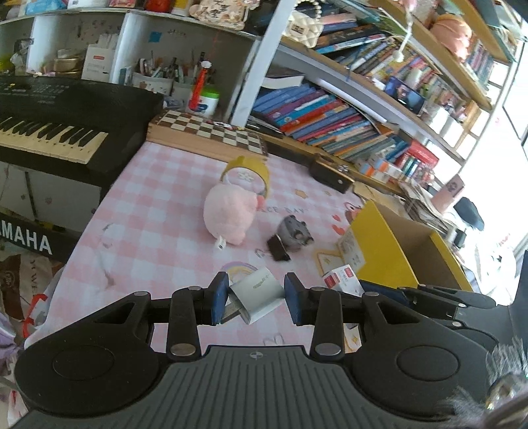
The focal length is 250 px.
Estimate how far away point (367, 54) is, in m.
0.598
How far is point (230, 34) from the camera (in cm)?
69.4
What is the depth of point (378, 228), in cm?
37.4
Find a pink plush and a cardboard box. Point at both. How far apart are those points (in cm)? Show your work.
Pink plush: pixel (230, 207), depth ≈ 33.3 cm
Cardboard box: pixel (98, 63), depth ≈ 54.6 cm
Offset across the image ≈ 66.8 cm
Depth offset = 54.6 − 33.3 = 21.3 cm
Total distance = √(offset across the image² + depth offset²) = √(66.8² + 21.3²) = 70.1 cm
